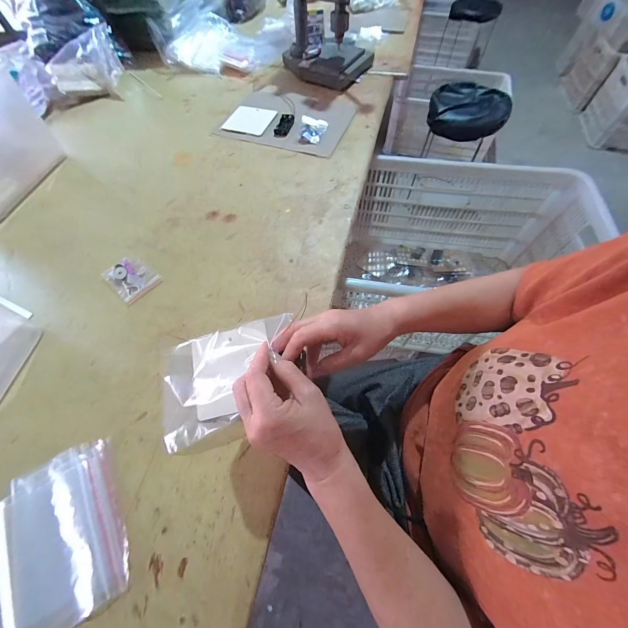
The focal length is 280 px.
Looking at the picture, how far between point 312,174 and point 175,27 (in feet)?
2.24

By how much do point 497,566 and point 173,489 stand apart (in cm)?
30.2

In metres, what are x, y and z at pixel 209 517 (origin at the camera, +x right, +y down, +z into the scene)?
(-0.107, 0.207, 0.281)

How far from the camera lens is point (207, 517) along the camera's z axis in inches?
11.08

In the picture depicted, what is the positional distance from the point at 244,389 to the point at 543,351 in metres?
0.28

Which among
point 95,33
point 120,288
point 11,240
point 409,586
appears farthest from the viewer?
point 95,33

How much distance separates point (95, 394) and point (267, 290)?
0.26 meters

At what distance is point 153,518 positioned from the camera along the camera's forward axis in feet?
0.93

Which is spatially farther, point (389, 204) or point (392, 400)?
point (389, 204)

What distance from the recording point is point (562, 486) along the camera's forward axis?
19.1 cm

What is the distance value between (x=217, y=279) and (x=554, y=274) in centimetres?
43.4

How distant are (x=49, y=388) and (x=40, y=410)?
0.03 metres

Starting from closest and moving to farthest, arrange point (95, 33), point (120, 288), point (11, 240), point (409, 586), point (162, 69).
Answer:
1. point (409, 586)
2. point (120, 288)
3. point (11, 240)
4. point (95, 33)
5. point (162, 69)

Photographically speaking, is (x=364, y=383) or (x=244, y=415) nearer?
(x=244, y=415)

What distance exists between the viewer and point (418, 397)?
17.09 inches

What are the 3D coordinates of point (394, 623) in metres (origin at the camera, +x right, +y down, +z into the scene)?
(0.066, 0.254, 0.226)

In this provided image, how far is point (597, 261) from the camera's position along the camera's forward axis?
0.26m

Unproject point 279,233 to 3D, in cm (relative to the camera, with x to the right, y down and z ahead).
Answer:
(-5.8, -13.6, 46.7)

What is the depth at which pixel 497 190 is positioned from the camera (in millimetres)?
742

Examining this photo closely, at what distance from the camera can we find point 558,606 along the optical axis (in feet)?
0.57

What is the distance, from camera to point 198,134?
615mm

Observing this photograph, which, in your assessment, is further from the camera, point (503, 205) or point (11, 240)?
point (503, 205)

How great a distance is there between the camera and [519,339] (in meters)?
0.29
